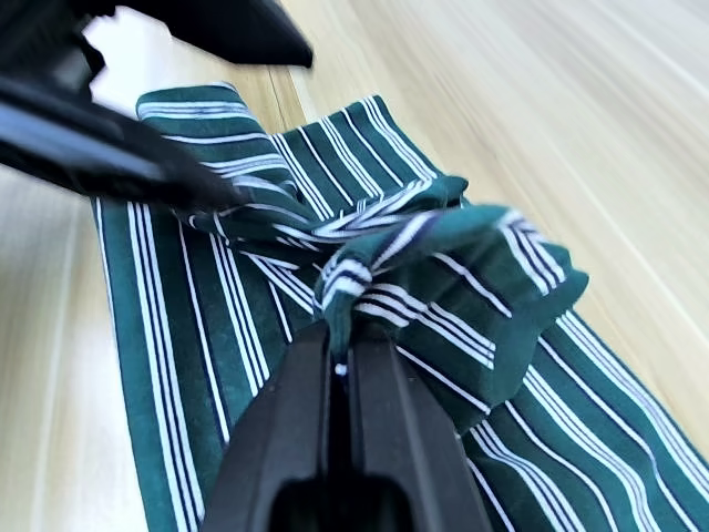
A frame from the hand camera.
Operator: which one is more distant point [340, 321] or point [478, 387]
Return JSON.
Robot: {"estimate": "point [478, 387]"}
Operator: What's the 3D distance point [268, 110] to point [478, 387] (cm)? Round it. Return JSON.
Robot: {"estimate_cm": 22}
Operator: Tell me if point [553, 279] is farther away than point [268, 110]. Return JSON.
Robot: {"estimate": false}
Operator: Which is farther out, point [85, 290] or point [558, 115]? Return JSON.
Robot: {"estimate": "point [558, 115]"}
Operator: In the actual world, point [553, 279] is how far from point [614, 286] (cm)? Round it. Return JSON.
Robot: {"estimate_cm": 9}
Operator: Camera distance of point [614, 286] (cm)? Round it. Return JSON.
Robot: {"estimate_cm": 18}
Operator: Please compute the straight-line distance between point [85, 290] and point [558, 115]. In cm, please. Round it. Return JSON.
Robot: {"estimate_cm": 33}
